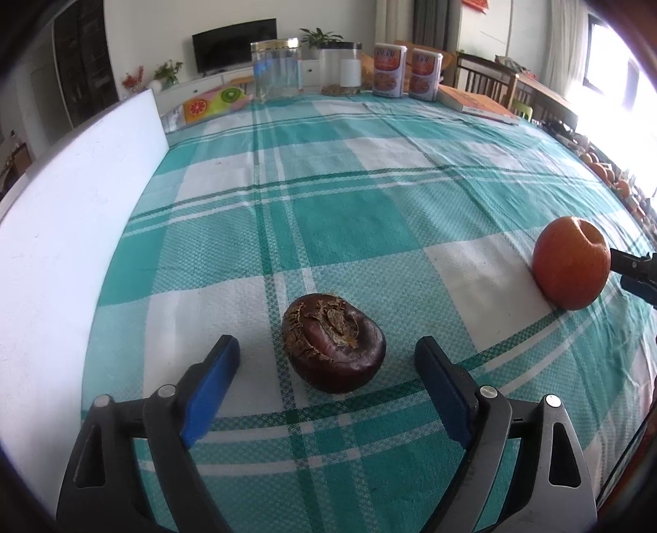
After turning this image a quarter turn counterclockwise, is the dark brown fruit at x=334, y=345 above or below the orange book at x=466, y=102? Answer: Below.
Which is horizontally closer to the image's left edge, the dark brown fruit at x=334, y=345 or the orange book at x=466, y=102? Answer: The dark brown fruit.
